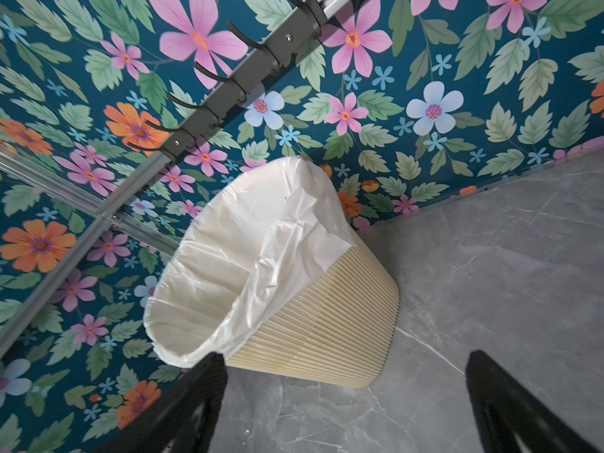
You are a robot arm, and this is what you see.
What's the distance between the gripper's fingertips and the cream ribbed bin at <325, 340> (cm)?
23.7 cm
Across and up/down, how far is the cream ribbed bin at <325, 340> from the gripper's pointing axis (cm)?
left 1.8 cm, down 17.6 cm
